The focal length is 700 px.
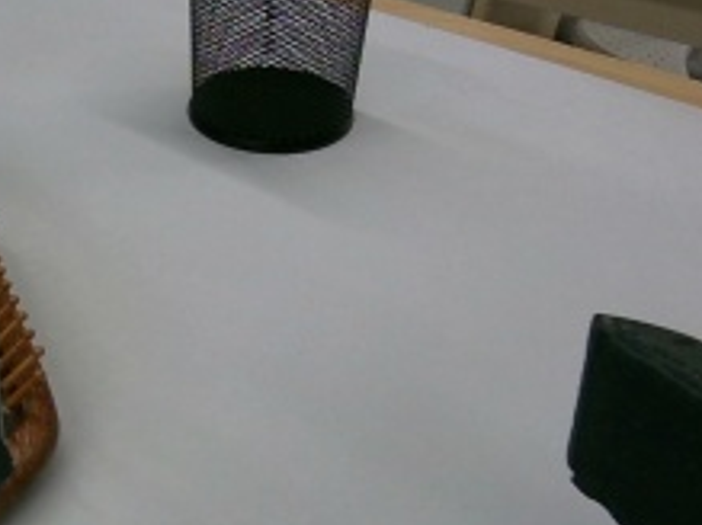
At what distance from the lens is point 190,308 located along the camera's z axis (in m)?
0.236

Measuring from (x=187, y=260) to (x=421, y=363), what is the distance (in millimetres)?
93

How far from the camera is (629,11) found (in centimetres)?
142.8

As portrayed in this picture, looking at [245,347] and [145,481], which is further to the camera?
[245,347]

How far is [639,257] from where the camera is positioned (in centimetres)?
29.6

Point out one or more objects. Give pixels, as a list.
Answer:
- mesh cup [274, 33]

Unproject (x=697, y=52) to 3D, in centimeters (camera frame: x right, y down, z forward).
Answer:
(86.3, -53.0, 199.1)

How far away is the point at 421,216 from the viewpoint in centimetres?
30.0

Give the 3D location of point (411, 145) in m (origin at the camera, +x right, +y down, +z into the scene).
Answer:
(0.027, -0.055, 0.347)

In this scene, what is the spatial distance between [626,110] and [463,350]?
8.85 inches

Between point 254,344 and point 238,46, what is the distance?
14.0 centimetres

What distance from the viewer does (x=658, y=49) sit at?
1.983 meters

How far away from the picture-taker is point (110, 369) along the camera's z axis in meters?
0.208

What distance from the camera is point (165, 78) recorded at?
37.7 centimetres

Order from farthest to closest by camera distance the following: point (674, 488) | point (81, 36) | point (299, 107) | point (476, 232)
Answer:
1. point (81, 36)
2. point (299, 107)
3. point (476, 232)
4. point (674, 488)

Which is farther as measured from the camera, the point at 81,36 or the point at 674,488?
the point at 81,36

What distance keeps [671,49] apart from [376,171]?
1.910m

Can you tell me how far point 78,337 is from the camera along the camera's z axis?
0.216 metres
